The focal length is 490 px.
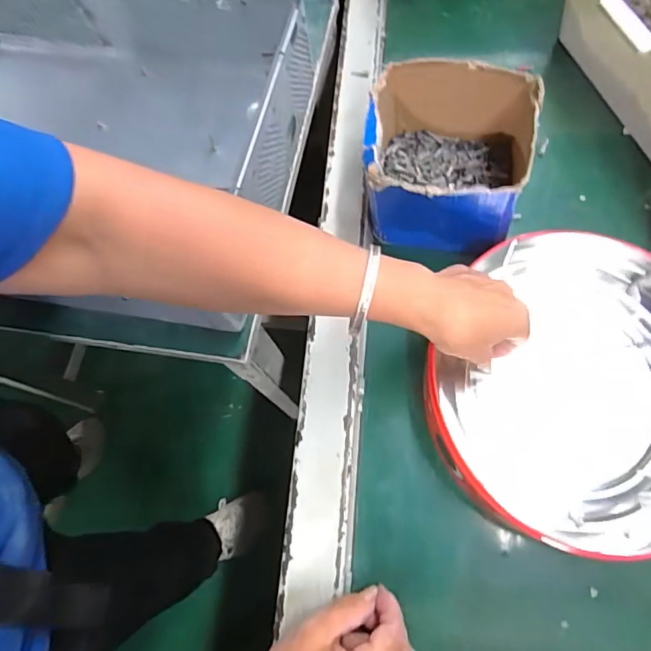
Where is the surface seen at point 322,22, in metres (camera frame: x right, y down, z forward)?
(-0.003, -0.384, 0.578)

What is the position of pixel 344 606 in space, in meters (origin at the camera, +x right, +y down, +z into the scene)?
(0.016, 0.194, 0.368)

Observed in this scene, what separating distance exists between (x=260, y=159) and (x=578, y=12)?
36.9 centimetres

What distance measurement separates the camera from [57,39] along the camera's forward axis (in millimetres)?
586

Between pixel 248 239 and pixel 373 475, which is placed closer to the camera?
pixel 248 239

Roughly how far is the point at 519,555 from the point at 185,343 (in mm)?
333

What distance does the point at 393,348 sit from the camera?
18.06 inches

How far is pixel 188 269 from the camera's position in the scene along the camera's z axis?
26.4 cm

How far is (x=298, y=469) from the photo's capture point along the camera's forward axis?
424 millimetres

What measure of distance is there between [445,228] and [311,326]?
152 mm

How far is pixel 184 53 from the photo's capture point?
22.76 inches

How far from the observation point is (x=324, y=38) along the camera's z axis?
0.58 metres

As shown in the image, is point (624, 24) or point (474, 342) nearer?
point (474, 342)

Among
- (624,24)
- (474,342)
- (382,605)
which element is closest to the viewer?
(474,342)

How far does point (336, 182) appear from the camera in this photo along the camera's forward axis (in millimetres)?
533

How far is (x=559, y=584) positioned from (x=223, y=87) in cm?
63.3

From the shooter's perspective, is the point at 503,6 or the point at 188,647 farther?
the point at 188,647

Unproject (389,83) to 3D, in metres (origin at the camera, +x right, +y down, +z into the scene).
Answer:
(0.062, -0.231, 0.437)

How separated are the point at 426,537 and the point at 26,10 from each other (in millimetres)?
706

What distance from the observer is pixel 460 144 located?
0.49 metres

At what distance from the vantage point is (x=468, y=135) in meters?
0.48

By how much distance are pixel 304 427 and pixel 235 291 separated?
0.19 m

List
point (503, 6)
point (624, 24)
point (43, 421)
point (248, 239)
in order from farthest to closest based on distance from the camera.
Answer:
point (43, 421), point (503, 6), point (624, 24), point (248, 239)
